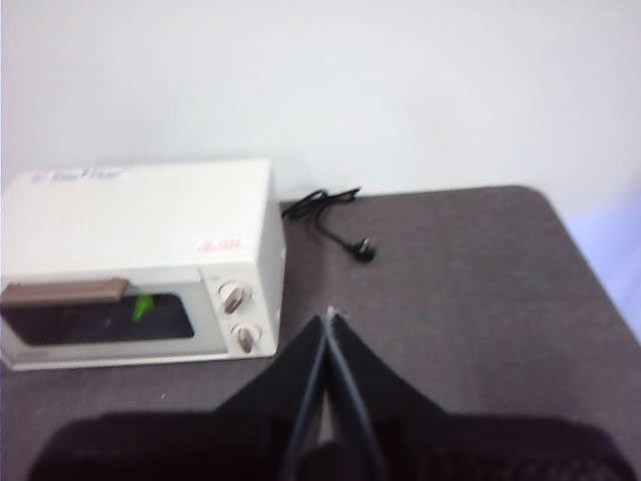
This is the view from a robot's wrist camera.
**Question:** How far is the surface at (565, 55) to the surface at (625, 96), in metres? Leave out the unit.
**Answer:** 0.148

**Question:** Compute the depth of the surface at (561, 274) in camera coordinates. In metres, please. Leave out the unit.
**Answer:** 0.724

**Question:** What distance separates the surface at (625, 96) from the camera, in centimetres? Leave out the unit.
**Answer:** 78.9

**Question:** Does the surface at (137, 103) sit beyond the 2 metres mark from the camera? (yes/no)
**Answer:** no

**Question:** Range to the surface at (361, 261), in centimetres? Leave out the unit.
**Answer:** 76.9

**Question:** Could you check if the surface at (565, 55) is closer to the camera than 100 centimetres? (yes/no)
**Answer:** yes

